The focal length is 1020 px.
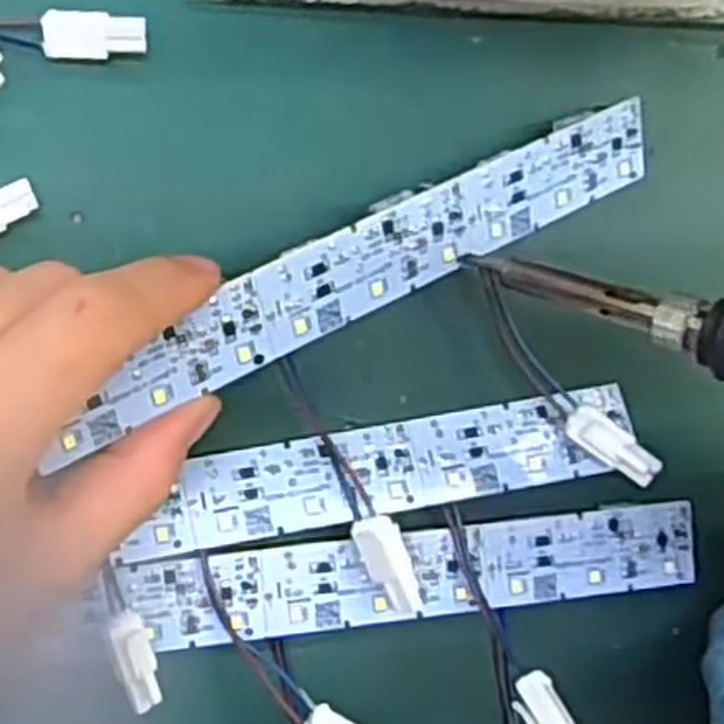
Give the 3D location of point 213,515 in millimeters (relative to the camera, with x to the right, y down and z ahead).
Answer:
(-39, 40, 266)

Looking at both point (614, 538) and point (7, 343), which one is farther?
point (614, 538)

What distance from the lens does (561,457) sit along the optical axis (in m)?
0.295

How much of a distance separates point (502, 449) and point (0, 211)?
0.492ft

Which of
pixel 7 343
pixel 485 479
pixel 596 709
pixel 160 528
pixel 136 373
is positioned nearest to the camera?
pixel 7 343

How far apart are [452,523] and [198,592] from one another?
74 millimetres

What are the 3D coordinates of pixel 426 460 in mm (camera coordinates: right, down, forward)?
(17, 27, 286)

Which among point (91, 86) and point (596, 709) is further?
point (596, 709)

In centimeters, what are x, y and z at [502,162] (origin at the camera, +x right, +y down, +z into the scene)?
(3.6, -5.3, 28.0)

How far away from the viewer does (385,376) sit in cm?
29.7

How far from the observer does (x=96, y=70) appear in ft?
0.859

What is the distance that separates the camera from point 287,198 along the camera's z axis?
0.935 feet

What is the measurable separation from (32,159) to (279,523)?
0.383 ft

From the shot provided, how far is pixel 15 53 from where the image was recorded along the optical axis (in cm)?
25.5

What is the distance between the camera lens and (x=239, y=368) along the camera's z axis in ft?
0.808

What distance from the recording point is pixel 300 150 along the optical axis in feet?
0.933

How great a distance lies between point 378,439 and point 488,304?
5.5cm

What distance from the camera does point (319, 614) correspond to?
28.2cm

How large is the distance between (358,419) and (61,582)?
0.107 metres

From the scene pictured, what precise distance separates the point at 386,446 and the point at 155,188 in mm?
94

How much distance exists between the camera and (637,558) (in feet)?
1.018

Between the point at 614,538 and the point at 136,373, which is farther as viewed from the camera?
the point at 614,538

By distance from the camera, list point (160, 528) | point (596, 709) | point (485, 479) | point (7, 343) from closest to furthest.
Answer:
point (7, 343)
point (160, 528)
point (485, 479)
point (596, 709)
